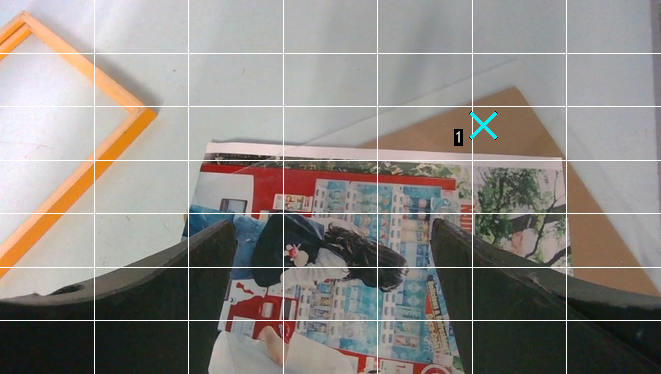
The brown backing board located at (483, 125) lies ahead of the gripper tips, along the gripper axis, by 0.204m.
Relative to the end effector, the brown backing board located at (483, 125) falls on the right.
